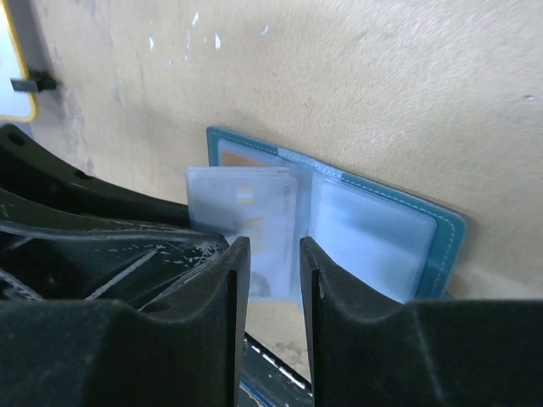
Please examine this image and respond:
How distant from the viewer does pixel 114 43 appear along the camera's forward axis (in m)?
0.26

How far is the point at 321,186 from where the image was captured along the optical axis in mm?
167

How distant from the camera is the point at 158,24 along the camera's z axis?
0.22 meters

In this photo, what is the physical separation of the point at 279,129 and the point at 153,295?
10.9 centimetres

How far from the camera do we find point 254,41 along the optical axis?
0.559ft

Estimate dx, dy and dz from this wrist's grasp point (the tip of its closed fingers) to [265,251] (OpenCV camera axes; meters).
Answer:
(-0.005, 0.009, 0.041)

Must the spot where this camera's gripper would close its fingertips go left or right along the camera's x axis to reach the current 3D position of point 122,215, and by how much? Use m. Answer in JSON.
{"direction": "left", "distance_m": 0.080}

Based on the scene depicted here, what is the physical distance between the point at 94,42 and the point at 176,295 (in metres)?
0.29

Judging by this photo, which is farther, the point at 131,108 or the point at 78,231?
the point at 131,108

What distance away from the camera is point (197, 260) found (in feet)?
0.56

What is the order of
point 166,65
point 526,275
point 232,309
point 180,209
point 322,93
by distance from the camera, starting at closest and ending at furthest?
point 232,309, point 526,275, point 322,93, point 180,209, point 166,65

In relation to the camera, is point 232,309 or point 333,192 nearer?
point 232,309

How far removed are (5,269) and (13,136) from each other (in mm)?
66

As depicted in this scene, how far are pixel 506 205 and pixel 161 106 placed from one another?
0.747ft

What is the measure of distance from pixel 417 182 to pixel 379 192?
16 mm

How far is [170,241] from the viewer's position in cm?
16.0

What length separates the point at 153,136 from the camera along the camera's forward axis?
0.900 ft

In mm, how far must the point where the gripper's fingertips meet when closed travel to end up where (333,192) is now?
39

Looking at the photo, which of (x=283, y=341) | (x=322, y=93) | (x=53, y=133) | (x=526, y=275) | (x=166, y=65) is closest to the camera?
(x=526, y=275)

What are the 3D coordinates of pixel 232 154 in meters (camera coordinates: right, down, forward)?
(-0.028, -0.033, 0.205)

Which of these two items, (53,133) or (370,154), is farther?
(53,133)

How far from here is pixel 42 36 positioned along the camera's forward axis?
35.6cm

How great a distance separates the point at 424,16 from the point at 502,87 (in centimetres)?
3.6

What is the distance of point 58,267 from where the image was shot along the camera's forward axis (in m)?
0.15

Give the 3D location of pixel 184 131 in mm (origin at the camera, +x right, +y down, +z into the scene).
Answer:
(-67, -56, 242)

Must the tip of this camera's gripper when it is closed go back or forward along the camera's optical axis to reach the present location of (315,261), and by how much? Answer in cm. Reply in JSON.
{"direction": "back", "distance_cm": 4.0}

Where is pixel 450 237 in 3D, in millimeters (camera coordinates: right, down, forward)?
(69, 12, 131)
